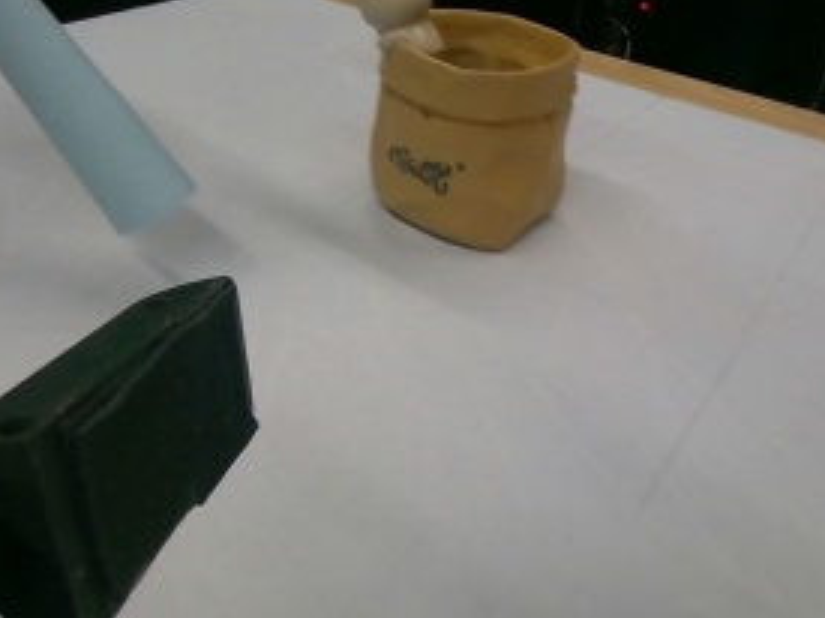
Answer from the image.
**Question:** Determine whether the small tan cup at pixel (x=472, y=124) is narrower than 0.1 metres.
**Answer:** yes

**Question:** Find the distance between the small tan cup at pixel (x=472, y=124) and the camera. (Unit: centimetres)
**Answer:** Around 23.8 centimetres.

